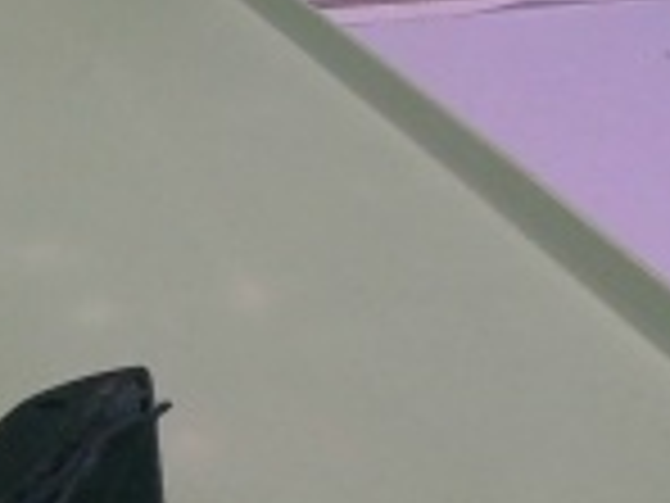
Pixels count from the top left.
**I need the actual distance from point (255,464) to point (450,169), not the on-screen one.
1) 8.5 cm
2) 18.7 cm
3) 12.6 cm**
3)

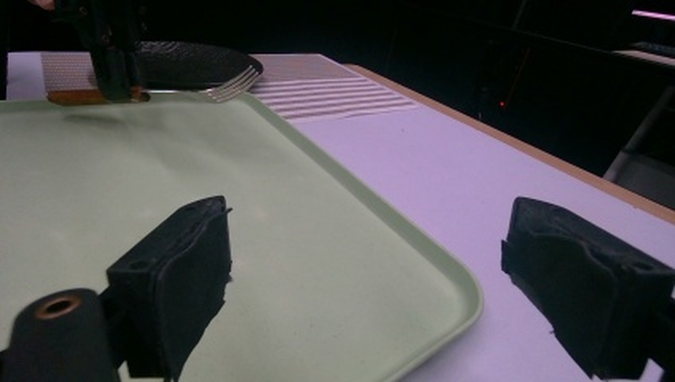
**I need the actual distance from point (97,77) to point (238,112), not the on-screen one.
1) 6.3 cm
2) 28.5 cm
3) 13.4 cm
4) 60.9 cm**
3)

